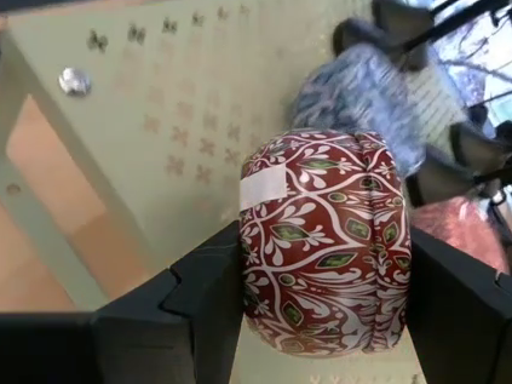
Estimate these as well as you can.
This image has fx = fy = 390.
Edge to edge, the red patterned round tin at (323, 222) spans 4 centimeters.
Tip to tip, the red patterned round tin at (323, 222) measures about 5 centimeters.
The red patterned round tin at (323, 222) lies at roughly 9 centimeters from the camera.
